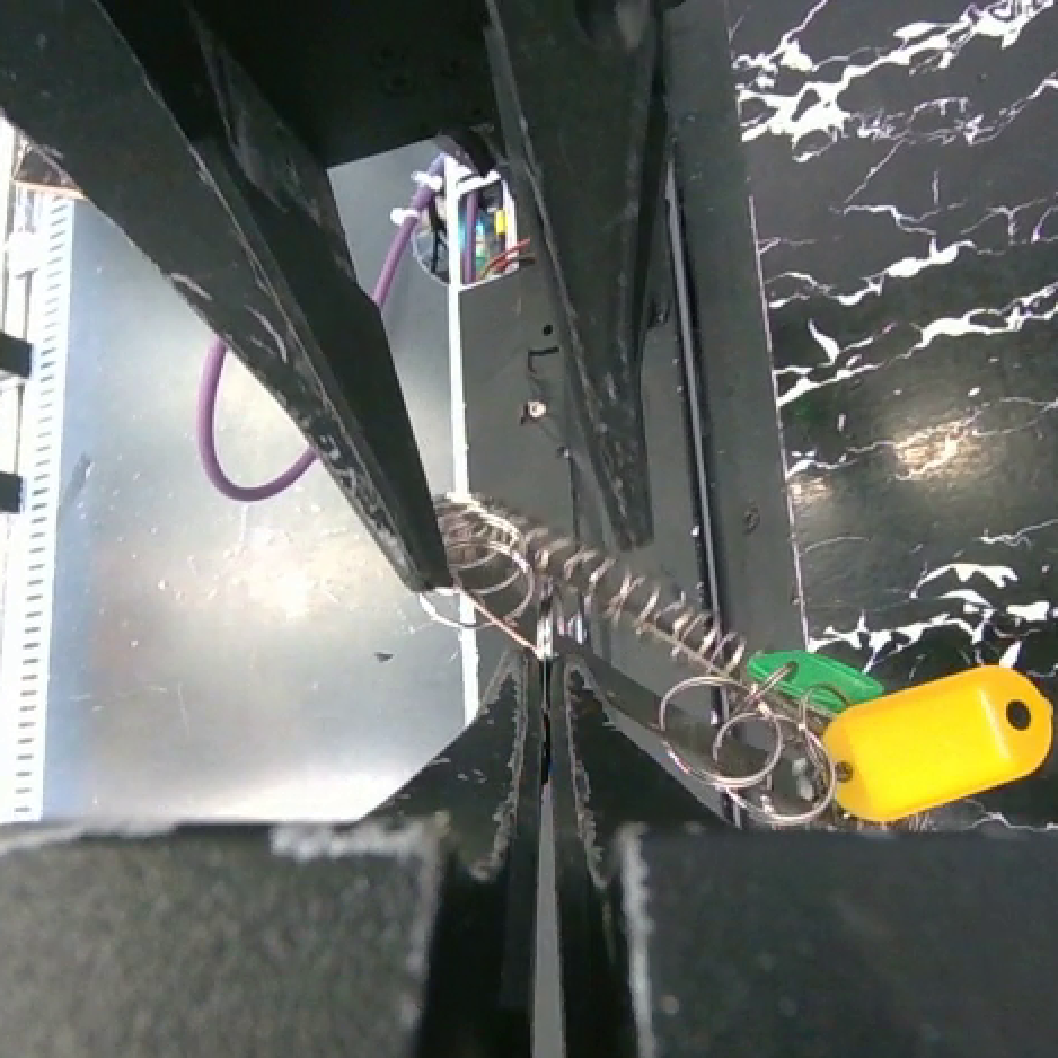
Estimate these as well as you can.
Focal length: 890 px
Measured across, the yellow tag comes to 2.2 centimeters.
The yellow tag sits 16.5 centimeters from the camera.
